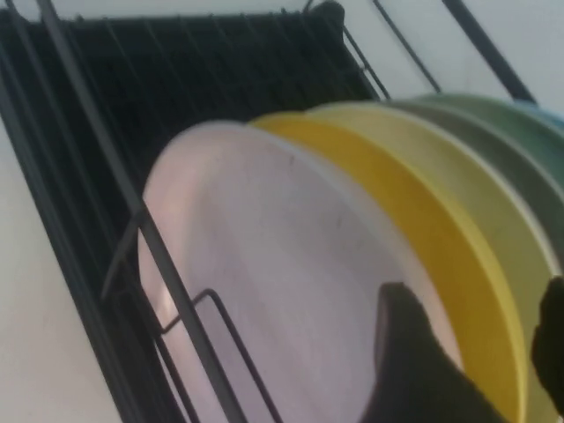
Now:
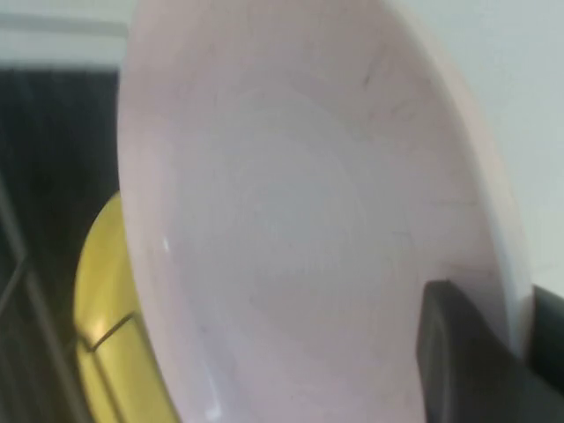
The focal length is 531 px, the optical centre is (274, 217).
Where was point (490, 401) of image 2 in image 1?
on the gripper
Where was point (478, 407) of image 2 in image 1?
on the gripper
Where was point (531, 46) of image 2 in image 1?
out of view
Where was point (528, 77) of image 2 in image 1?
out of view
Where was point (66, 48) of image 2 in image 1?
out of view
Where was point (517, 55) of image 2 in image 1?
out of view
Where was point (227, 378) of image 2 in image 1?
hidden
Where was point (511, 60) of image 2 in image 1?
out of view
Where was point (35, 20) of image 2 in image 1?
out of view
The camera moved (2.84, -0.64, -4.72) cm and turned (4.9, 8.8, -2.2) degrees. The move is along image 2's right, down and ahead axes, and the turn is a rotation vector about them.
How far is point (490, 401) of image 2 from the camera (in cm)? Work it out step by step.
Same point in image 1: it moves with the camera, so can't triangulate
Estimated depth ≈ 6.9 cm
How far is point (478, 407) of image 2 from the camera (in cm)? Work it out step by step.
Same point in image 1: it moves with the camera, so can't triangulate
Estimated depth ≈ 6.7 cm
